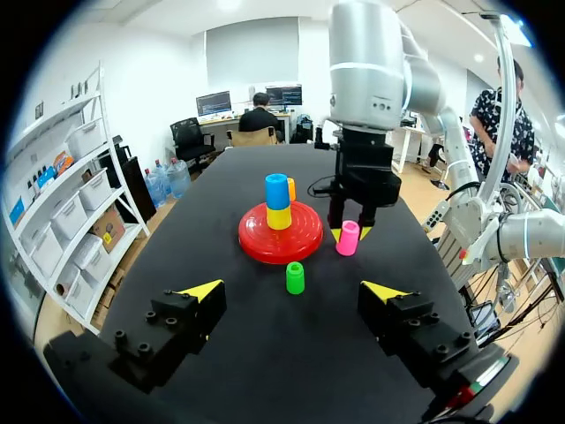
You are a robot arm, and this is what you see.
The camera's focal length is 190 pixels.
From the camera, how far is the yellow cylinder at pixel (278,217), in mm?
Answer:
The depth is 343 millimeters.
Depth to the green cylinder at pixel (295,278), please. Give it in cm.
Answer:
It's 24.8 centimeters away.
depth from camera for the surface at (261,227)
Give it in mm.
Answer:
Looks like 364 millimeters.
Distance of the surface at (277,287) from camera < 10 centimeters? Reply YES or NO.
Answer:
NO.
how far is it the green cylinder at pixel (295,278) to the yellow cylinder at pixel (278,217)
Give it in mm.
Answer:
They're about 130 millimeters apart.
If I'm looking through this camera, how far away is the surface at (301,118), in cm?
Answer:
276.1 centimeters.
